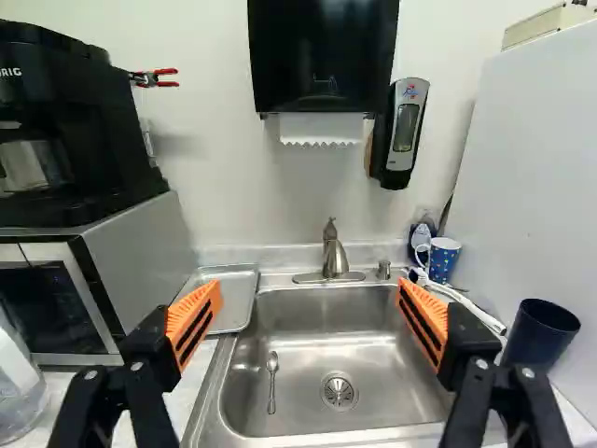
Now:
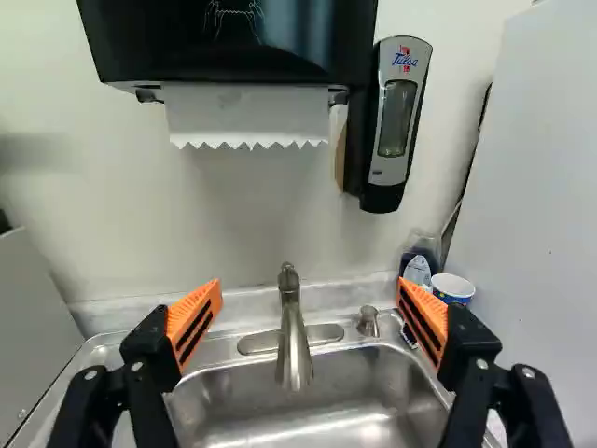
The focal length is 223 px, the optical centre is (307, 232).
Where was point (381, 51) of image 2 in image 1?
[396, 87]
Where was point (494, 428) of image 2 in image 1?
hidden
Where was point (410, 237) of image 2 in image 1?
[416, 213]
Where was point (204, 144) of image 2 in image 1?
[296, 142]
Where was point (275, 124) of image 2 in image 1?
[334, 132]
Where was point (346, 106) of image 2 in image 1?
[373, 120]
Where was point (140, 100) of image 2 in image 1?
[261, 118]
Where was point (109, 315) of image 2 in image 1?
[209, 254]
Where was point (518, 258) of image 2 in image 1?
[486, 218]
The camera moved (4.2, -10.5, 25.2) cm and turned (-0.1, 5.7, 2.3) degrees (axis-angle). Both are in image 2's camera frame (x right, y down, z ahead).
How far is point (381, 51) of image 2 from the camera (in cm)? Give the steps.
Match in image 1: (396, 87)
Lens distortion: small
With the camera's turn undone = (396, 87) rotated by (0.1, -5.7, -2.3) degrees = (366, 88)
Parallax in y = 88 - 51 = 37 px
Pixels from centre = 88 - 232 = -144 px
Depth = (focal length × move down - pixels from centre × move ahead) / parallax = (223 × (-10.5) - (-144) × 25.2) / 37 = (-2341.5 - (-3628.8)) / 37 = 1287.3 / 37 = 34.8 cm
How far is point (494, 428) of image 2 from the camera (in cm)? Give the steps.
Match in image 1: hidden, so can't triangulate
Depth by eye ≈ 36.9 cm
